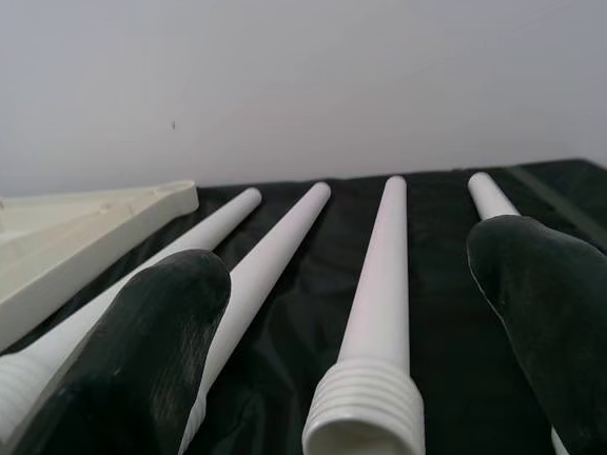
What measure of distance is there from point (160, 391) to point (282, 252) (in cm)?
30.4

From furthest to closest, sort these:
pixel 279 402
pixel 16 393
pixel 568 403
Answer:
pixel 279 402, pixel 16 393, pixel 568 403

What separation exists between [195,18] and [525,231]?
1.811 feet

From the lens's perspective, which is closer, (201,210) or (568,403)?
(568,403)

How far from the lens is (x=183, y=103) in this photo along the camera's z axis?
575 millimetres

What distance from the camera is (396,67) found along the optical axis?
1.666 ft

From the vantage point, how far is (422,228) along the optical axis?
449mm

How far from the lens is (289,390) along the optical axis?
236 millimetres

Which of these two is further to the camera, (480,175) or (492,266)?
(480,175)

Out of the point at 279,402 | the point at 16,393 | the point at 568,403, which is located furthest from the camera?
the point at 279,402

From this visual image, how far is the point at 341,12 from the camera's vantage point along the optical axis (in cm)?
49.8

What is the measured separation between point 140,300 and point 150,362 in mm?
11

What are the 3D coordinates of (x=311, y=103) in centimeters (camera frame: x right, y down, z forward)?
(1.0, -15.9, 54.2)

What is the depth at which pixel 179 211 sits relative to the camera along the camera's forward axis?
0.547 meters

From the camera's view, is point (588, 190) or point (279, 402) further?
point (588, 190)

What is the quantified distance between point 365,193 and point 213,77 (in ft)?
0.821

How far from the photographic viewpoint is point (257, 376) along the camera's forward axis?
0.247 meters

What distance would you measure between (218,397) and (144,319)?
0.182 m

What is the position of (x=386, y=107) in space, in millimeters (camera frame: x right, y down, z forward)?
(103, -149, 524)

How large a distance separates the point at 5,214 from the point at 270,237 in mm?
393

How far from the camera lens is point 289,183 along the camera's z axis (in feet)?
1.894

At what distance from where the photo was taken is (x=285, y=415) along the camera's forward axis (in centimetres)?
21.7

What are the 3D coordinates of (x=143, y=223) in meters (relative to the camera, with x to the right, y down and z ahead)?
(-0.184, -0.004, 0.495)
